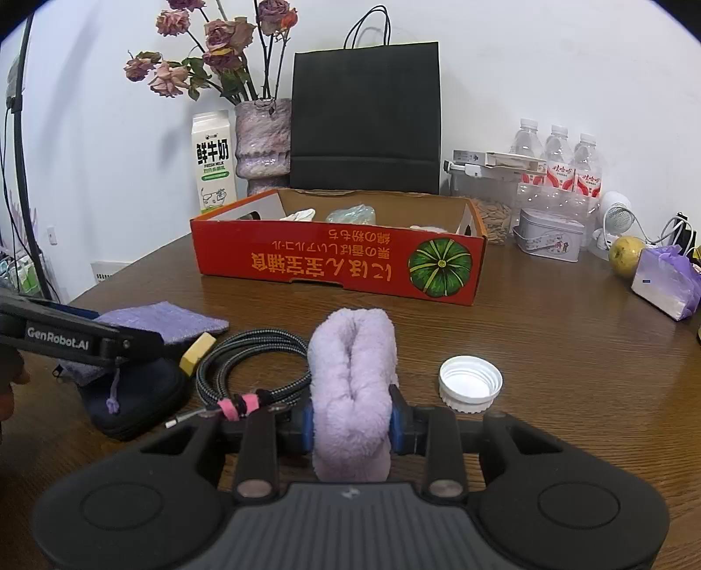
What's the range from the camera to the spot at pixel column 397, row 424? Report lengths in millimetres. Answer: 100 mm.
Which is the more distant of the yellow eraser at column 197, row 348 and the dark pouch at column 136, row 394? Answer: The yellow eraser.
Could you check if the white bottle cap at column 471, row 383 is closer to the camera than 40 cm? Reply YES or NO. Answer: YES.
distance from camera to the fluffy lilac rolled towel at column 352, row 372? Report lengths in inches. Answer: 5.1 in.
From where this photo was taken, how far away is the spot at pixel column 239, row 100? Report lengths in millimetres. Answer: 486 mm.
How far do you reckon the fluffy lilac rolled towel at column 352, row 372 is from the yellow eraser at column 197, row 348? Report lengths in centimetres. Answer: 13.6 cm.
